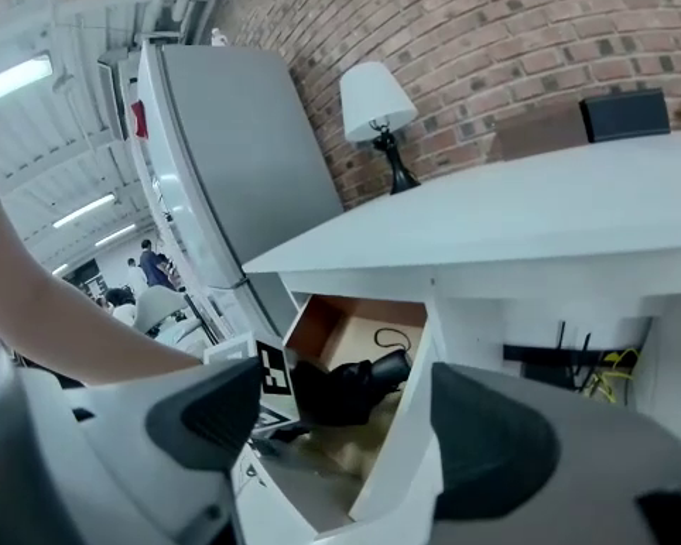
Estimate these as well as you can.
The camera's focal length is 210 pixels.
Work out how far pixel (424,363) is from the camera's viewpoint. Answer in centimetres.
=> 22.9 centimetres.
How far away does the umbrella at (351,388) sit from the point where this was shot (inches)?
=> 11.5 inches.
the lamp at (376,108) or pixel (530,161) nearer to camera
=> Pixel (530,161).
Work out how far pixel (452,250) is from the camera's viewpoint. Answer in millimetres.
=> 113 millimetres.
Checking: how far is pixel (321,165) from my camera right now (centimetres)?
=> 75.8 centimetres.
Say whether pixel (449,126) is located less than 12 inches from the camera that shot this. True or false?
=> False.
